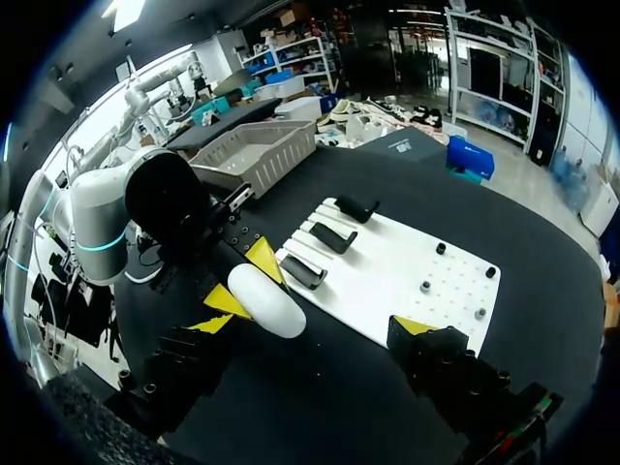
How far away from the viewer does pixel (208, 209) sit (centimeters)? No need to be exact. 18
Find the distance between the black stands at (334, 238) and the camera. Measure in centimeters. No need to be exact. 26
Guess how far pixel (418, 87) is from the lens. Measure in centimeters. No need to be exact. 291
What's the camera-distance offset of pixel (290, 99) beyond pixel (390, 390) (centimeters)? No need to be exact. 194
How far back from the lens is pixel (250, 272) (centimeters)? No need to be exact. 12
